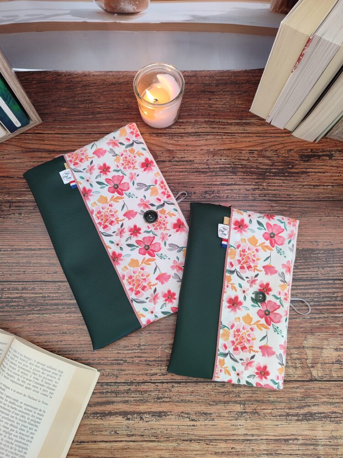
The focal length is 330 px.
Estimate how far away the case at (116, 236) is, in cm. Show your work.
Endpoints: (80, 148), (156, 321)
Real size ≈ 28.2 cm
Size in pixels = √((156 − 80)² + (321 − 148)²) = 189 px
Depth = focal length × real size / size in pixels = 330 × 28.2 / 189 = 49.2 cm
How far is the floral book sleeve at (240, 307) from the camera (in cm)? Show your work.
Endpoints: (248, 211), (224, 382)
Real size ≈ 24.5 cm
Size in pixels = √((248 − 224)² + (382 − 211)²) = 173 px
Depth = focal length × real size / size in pixels = 330 × 24.5 / 173 = 46.7 cm
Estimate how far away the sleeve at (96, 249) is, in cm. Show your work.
Endpoints: (83, 147), (154, 322)
Real size ≈ 28.1 cm
Size in pixels = √((154 − 83)² + (322 − 147)²) = 189 px
Depth = focal length × real size / size in pixels = 330 × 28.1 / 189 = 49.1 cm
